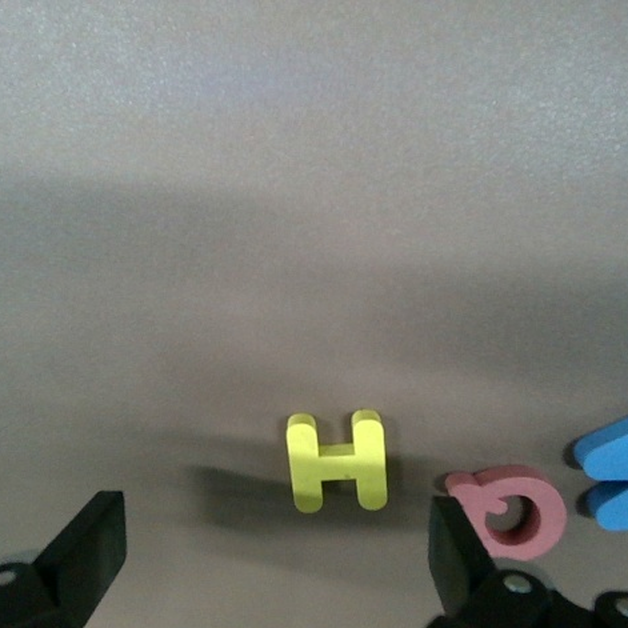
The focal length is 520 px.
**Question:** If the box drawn around the yellow letter at [358, 460] is expanded until it covers the pink letter at [480, 492] too, which vertical edge of the box stays where it was, the left or right one?
**Answer:** left

**Question:** In the camera's view, which way would the yellow letter at [358, 460] need to slide to line up with the pink letter at [480, 492]: right or left?
**Answer:** right

